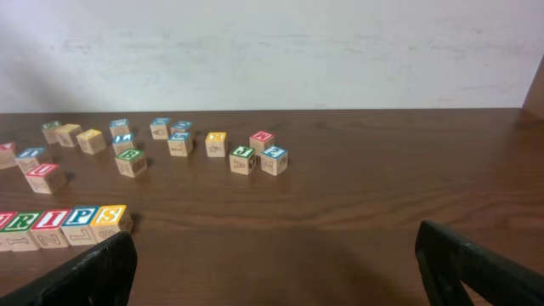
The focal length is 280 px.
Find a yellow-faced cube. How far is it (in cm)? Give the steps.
Pixel: (216, 139)
Opposite edges: (216, 132), (216, 156)
Size in pixels = 156 - 132 = 24 px
True size ≈ 4.1 cm
Depth = focal length × true size / size in pixels = 280 × 4.1 / 24 = 47.8 cm
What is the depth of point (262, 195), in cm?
37.2
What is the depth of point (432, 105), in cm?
61.9
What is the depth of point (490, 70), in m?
0.578
